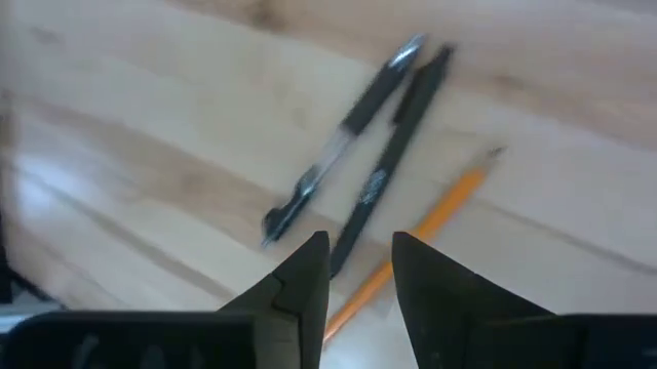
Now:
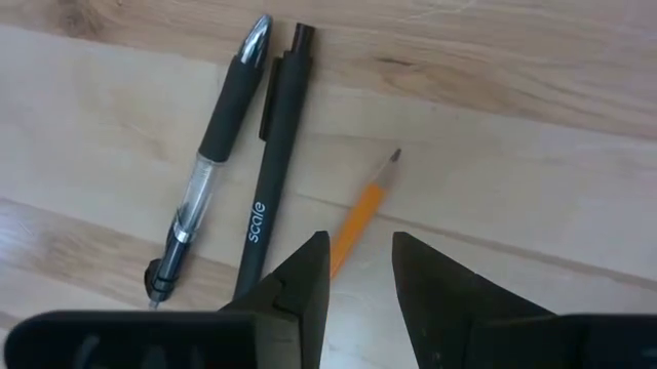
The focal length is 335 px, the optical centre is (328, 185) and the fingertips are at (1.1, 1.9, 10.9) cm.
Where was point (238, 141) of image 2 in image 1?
[371, 124]
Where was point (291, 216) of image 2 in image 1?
[399, 188]
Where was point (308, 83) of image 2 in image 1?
[439, 88]
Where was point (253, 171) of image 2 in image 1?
[378, 147]
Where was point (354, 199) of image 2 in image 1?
[455, 181]
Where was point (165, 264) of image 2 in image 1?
[288, 211]
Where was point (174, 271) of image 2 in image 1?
[290, 218]
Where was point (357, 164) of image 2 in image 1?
[461, 154]
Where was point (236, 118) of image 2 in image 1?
[378, 105]
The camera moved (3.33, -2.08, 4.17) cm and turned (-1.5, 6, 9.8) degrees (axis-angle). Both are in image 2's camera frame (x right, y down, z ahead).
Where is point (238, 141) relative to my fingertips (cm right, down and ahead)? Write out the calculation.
Same point in image 1: (371, 124)
Lens distortion: small
Corrected for the turn = (371, 124) rotated by (1.5, -6, -9.8) degrees = (324, 112)
Parallax in x = 324 − 238 = 86 px
Pixels from centre = 324 − 328 = -4 px
Depth = (focal length × move right − pixels from centre × move ahead) ÷ parallax = (335 × 3.33 − (-4) × 4.17) ÷ 86 = (1115.55 − (-16.68)) ÷ 86 = 1132.23 ÷ 86 = 13.2 cm
Right of the camera = (x − centre x) × depth ÷ focal length = (238 − 328) × 13.2 ÷ 335 = -3.5 cm
Down from the camera = (y − centre y) × depth ÷ focal length = (141 − 185) × 13.2 ÷ 335 = -1.7 cm
Offset = (right, down, depth) − fingertips = (-3.5, -1.7, 13.2) − (1.1, 1.9, 10.9) = (-4.6, -3.6, 2.3) cm
Between the fingers? no
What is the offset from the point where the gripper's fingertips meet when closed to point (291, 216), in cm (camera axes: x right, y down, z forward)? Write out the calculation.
Same point in image 1: (399, 188)
Lens distortion: small
Corrected for the turn = (399, 188) rotated by (1.5, -6, -9.8) degrees = (362, 170)
Parallax in x = 362 − 291 = 71 px
Pixels from centre = 362 − 328 = 34 px
Depth = (focal length × move right − pixels from centre × move ahead) ÷ parallax = (335 × 3.33 − 34 × 4.17) ÷ 71 = (1115.55 − 141.78) ÷ 71 = 973.77 ÷ 71 = 13.7 cm
Right of the camera = (x − centre x) × depth ÷ focal length = (291 − 328) × 13.7 ÷ 335 = -1.5 cm
Down from the camera = (y − centre y) × depth ÷ focal length = (216 − 185) × 13.7 ÷ 335 = 1.3 cm
Offset = (right, down, depth) − fingertips = (-1.5, 1.3, 13.7) − (1.1, 1.9, 10.9) = (-2.6, -0.6, 2.8) cm
Between the fingers? no
